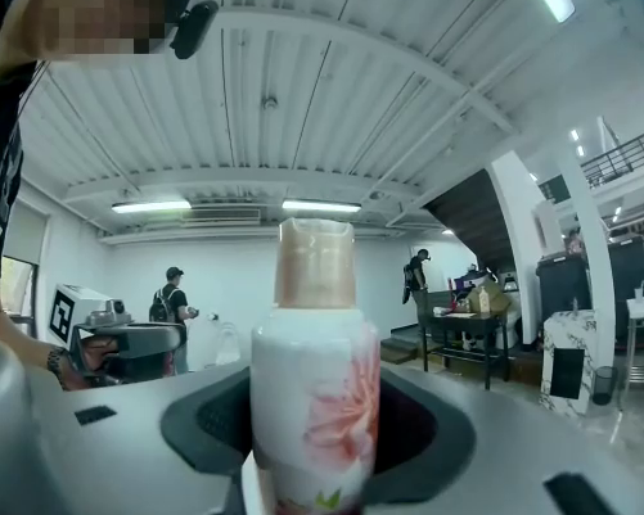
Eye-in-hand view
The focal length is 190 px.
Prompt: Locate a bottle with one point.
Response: column 318, row 419

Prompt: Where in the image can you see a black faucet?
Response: no black faucet in this image

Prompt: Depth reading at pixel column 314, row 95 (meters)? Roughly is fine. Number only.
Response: 1.3

